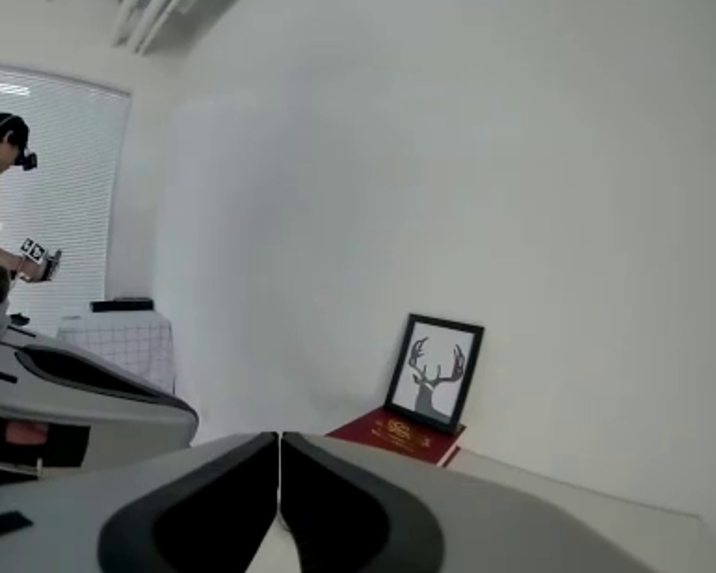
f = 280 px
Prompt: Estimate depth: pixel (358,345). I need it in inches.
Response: about 26 inches

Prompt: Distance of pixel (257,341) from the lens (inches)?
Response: about 34 inches

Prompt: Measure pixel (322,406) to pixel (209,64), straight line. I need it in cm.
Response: about 187 centimeters

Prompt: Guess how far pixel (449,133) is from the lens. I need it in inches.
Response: about 22 inches

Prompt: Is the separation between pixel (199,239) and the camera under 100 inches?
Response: yes

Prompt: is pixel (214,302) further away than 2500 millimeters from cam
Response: no

